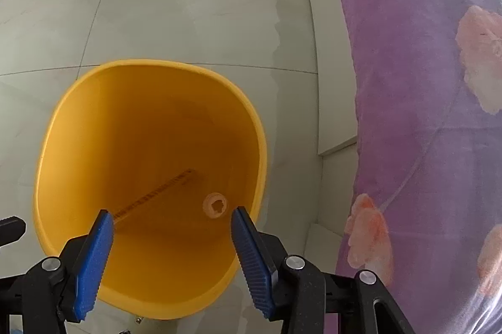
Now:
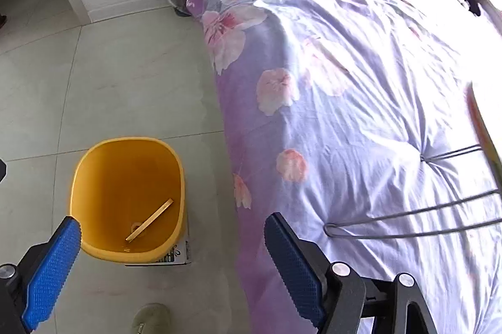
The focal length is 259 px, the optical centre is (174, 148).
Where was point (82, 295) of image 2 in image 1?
hidden
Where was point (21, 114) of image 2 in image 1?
[47, 16]
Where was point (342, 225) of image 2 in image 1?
out of view
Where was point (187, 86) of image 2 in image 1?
[266, 1]
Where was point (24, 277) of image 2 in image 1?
on the gripper
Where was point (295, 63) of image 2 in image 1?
out of view
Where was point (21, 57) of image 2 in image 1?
out of view
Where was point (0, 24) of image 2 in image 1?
out of view
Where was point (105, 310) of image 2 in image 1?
hidden
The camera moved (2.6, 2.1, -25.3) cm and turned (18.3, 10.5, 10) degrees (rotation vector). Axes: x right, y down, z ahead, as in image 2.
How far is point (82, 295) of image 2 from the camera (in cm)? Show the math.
Match in image 1: hidden, so can't triangulate
Estimated depth ≈ 69.8 cm
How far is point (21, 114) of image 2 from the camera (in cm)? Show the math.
Match in image 1: (47, 16)
Lens distortion: too large to triangulate
Estimated depth ≈ 105.5 cm
